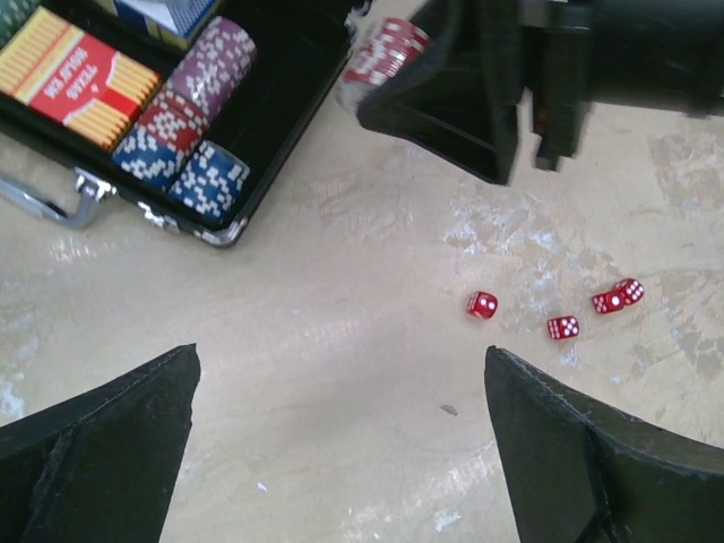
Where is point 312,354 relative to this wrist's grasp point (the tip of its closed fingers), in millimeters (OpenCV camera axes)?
(-30, 36, 211)

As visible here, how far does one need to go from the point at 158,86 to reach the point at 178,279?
0.458 feet

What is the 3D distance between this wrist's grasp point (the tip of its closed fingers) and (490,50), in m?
0.110

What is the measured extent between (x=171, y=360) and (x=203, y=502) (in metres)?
0.245

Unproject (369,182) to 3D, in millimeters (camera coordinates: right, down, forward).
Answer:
(6, -72, 395)

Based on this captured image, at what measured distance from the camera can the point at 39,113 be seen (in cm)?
32.4

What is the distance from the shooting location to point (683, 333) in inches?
16.73

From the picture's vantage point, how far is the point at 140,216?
35.4 cm

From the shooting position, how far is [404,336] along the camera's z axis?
1.230 feet

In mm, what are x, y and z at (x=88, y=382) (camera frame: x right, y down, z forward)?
(-184, 75, 326)

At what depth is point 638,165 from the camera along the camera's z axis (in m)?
0.452

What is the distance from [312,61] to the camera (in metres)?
0.394

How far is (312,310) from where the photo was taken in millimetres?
365

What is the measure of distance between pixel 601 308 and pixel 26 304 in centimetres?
43.6

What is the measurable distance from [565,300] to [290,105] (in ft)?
0.906

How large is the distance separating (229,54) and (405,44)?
0.593 ft

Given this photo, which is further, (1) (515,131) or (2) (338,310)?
(2) (338,310)

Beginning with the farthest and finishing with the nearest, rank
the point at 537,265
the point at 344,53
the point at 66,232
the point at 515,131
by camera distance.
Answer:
1. the point at 537,265
2. the point at 344,53
3. the point at 66,232
4. the point at 515,131

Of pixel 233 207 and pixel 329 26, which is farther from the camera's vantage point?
pixel 329 26

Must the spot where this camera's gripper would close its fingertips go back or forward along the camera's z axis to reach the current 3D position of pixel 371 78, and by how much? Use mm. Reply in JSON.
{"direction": "forward", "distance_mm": 74}

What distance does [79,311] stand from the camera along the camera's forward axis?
0.334 m

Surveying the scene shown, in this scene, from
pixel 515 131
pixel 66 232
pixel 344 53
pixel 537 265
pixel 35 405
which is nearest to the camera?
pixel 515 131

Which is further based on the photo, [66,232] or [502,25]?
[66,232]

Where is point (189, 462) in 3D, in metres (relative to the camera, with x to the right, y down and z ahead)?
(-0.117, 0.129, 0.328)

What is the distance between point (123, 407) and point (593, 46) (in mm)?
161

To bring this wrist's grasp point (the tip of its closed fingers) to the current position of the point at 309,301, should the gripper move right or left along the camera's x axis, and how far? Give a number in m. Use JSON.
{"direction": "left", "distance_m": 0.033}

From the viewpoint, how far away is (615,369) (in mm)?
405
